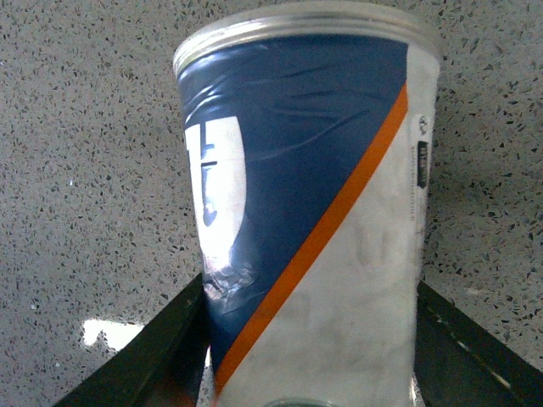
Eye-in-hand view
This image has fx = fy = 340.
Report the depth value at the tennis can at (314, 213). (Unit: millimetres)
70 millimeters
Judge whether pixel (72, 191) lies more than 240 millimeters away from the camera. Write 1 for yes and 0 for no.
0
What distance separates pixel (86, 82) from the camera in millimetres?
167 millimeters
How much distance separates the camera from pixel (460, 67) in millimetres?
118 millimeters
the camera and pixel (367, 245) less than 40 millimeters apart? Write 1 for yes and 0 for no.
0
